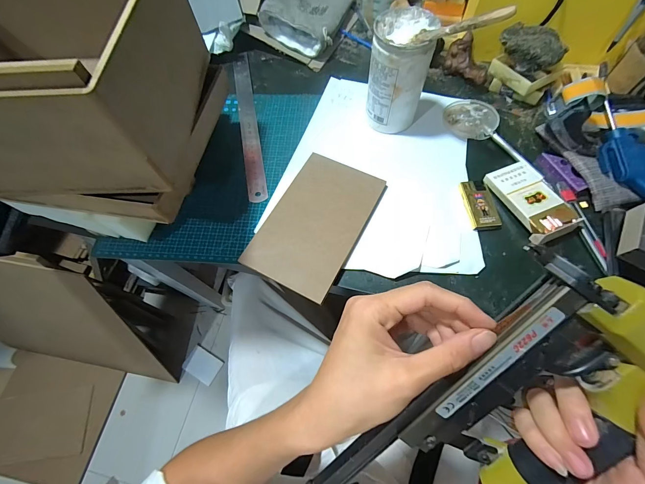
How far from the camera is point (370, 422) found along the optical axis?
18.3cm

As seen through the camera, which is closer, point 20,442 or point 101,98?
point 101,98

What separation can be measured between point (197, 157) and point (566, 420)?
0.391 meters

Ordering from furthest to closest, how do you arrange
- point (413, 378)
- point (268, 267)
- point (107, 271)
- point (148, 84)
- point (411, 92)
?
1. point (107, 271)
2. point (411, 92)
3. point (268, 267)
4. point (148, 84)
5. point (413, 378)

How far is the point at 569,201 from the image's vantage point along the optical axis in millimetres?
372

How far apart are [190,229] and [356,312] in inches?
10.90

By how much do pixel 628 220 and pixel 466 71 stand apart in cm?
31.1

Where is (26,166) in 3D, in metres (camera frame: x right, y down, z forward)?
(-0.262, -0.067, 0.258)

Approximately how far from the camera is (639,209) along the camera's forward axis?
0.334 m

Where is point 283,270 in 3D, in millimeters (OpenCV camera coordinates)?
(-46, 34, 341)

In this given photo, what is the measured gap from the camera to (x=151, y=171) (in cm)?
25.4

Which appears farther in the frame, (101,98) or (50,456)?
(50,456)

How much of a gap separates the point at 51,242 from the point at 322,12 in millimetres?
1078

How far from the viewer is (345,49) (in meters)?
0.527

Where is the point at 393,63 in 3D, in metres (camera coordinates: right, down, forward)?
(0.083, -0.210, 0.343)

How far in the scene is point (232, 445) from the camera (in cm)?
24.5

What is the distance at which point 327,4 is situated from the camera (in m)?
0.537

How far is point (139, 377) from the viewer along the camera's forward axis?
103.1 centimetres

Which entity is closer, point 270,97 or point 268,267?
point 268,267

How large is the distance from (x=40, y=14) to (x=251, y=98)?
0.254 metres

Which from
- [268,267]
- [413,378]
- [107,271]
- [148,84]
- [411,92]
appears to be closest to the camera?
[413,378]

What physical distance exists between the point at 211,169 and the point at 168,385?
36.61 inches

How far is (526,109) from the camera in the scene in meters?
0.452
